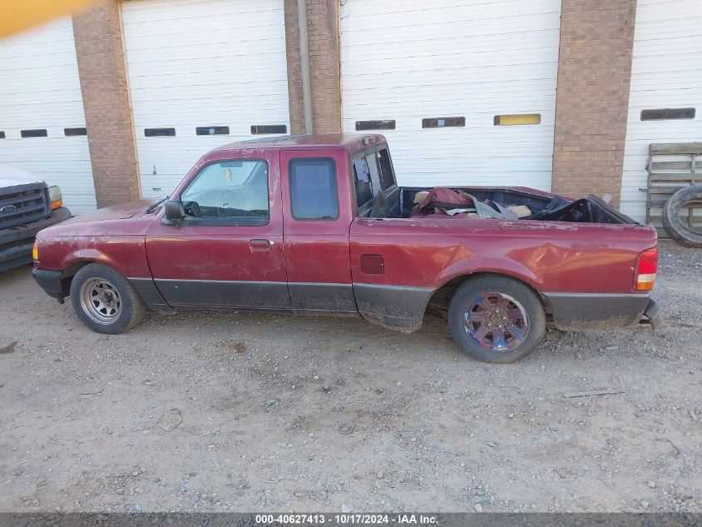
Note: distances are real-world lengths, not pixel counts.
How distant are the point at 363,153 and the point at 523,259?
1.65m

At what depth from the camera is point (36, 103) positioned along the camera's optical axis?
10128 mm

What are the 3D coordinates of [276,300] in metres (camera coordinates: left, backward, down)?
(0.61, -4.61, 0.31)

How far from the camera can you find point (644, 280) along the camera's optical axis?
385 cm

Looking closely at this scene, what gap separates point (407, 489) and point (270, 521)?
0.74 meters

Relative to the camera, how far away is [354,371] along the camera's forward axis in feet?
14.2

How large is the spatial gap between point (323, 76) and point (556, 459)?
6.77m

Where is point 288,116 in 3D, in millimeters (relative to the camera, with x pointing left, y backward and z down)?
(1001, -8898, -2347)

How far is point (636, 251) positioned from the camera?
3.79m

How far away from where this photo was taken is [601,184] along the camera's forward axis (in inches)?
306

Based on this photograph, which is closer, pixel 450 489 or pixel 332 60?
pixel 450 489

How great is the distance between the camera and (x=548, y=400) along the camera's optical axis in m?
3.81

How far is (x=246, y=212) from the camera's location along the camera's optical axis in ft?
15.0

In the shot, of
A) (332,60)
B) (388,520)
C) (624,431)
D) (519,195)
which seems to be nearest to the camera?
(388,520)

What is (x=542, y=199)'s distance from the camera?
5290 millimetres

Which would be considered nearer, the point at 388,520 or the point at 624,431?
the point at 388,520

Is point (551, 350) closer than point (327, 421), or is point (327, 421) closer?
point (327, 421)

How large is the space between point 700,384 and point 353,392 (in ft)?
7.98

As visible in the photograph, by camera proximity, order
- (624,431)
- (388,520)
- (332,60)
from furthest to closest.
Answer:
(332,60) → (624,431) → (388,520)

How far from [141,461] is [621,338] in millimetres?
3800

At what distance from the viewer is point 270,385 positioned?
419 centimetres

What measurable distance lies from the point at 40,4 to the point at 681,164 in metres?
10.6

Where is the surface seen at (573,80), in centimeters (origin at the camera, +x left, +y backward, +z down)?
(-299, -751, -246)
